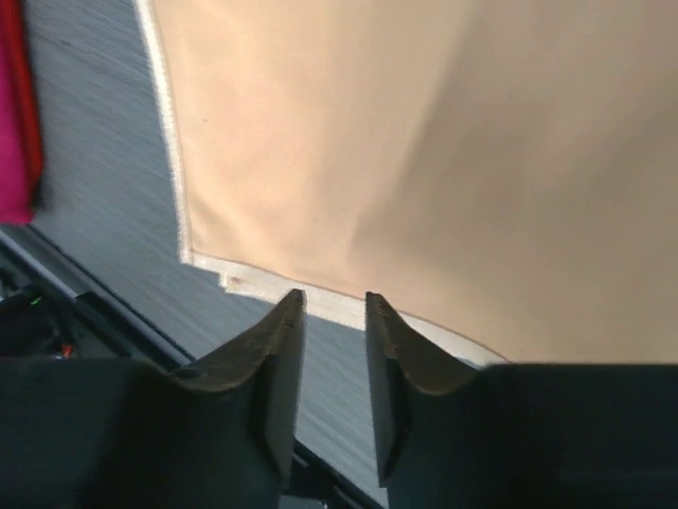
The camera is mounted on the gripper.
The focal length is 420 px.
In the gripper's forward direction, the gap from the tips to the cloth at 464,159 measures 37 mm.
Measured left/right from the fingertips, the cloth at 464,159 sits 46 mm right.
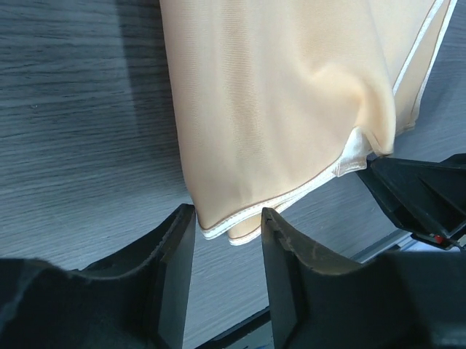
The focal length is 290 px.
In the gripper's forward direction, the gap from the tips to the cloth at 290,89 measures 65 mm.
Measured left/right from the fingertips, the cloth sits 37 mm right.
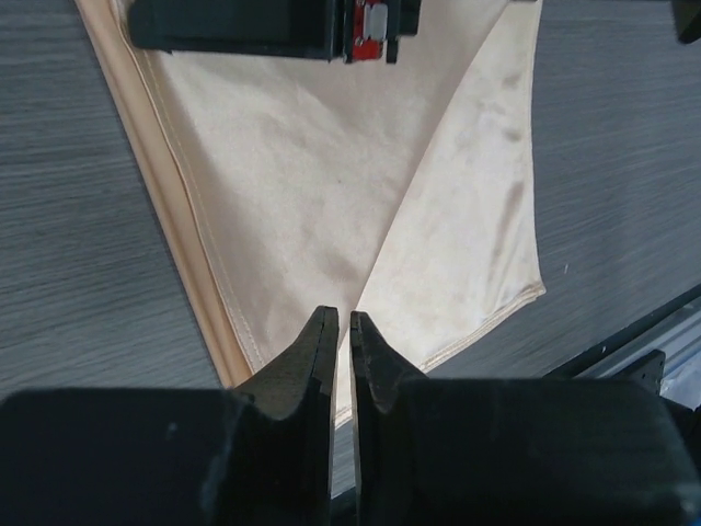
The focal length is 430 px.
In the gripper's forward direction, the gap from the tips to the cloth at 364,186 measures 103 mm.
Measured left/right from the fingertips, the cloth sits 11 mm right.
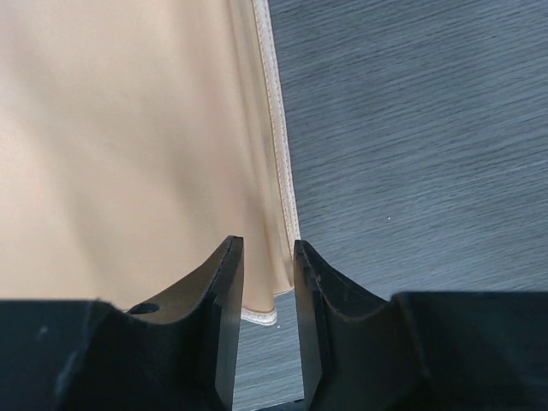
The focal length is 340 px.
In the gripper's forward direction, the gap from the tips to the cloth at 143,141 measures 58 mm.
Measured left/right from the fingertips, the cloth sits 65 mm left.
